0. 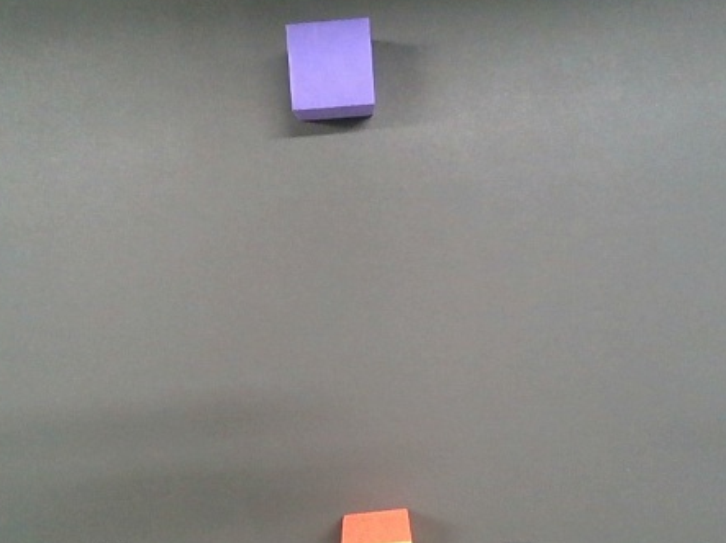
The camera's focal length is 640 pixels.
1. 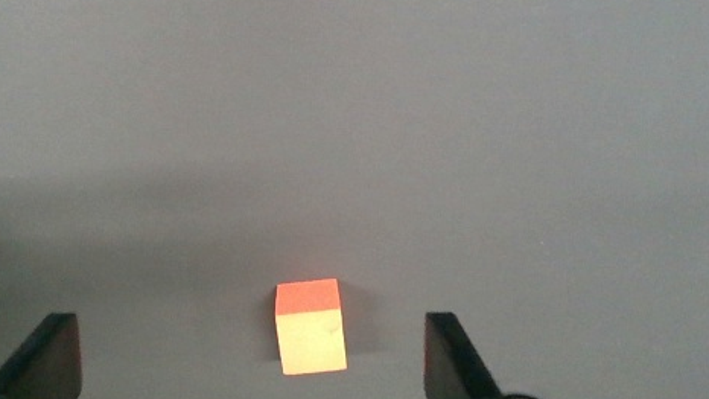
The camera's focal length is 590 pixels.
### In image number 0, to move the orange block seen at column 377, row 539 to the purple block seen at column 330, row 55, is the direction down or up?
up

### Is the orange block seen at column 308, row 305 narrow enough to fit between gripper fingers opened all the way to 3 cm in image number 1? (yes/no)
No

